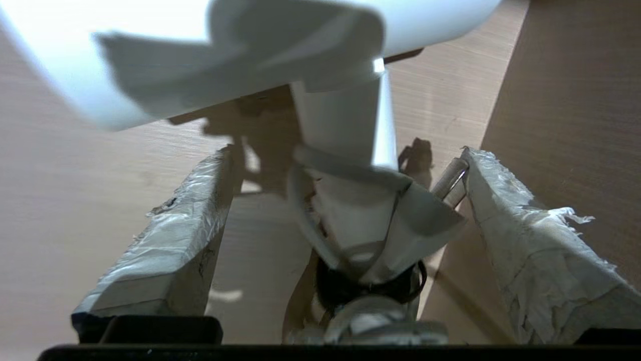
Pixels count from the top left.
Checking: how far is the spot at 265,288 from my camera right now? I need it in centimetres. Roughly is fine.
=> approx. 44 cm
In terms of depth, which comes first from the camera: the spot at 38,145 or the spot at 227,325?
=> the spot at 38,145
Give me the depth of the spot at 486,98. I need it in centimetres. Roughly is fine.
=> approx. 39 cm
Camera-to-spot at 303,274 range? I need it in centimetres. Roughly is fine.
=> approx. 44 cm
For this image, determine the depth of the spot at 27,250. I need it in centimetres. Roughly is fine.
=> approx. 38 cm
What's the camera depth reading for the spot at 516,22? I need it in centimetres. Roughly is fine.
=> approx. 35 cm
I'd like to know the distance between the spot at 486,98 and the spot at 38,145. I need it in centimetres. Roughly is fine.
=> approx. 51 cm
